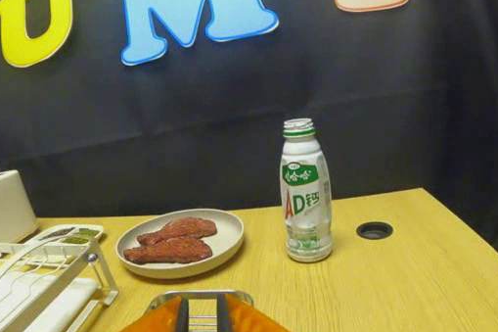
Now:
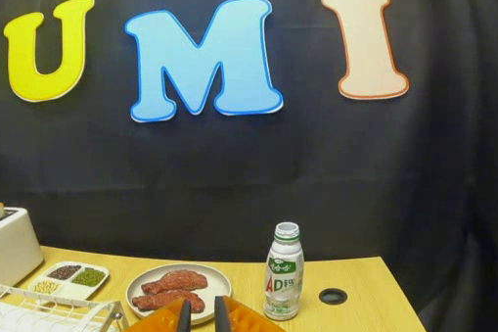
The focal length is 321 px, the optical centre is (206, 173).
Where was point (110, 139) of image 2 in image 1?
[103, 89]
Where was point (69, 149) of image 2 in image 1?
[63, 107]
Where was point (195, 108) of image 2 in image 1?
[186, 40]
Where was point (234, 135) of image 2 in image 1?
[231, 64]
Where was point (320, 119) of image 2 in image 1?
[322, 37]
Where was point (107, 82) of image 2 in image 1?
[96, 34]
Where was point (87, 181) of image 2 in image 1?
[83, 138]
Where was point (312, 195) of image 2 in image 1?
[329, 117]
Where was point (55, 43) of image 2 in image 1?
[44, 8]
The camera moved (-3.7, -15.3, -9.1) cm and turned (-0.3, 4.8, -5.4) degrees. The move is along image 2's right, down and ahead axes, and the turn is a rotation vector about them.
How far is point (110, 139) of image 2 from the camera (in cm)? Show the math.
In image 1: (103, 89)
Lens distortion: too large to triangulate
Depth by eye ≈ 75.5 cm
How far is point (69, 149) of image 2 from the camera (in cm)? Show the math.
In image 1: (63, 107)
Lens distortion: too large to triangulate
Depth by eye ≈ 77.8 cm
